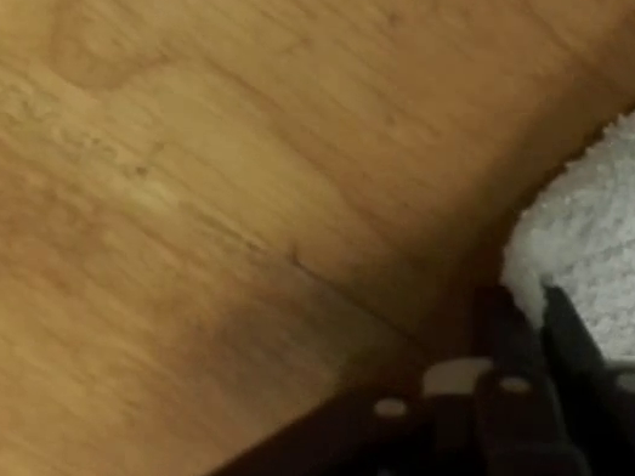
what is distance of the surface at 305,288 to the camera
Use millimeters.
About 178 mm.

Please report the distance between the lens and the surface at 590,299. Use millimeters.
About 174 mm.

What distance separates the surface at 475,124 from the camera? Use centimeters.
About 17.1 cm.

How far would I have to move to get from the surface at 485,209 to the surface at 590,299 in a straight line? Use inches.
About 1.1 in.

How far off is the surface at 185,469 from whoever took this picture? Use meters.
About 0.189 m.

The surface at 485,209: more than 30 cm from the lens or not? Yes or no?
No.

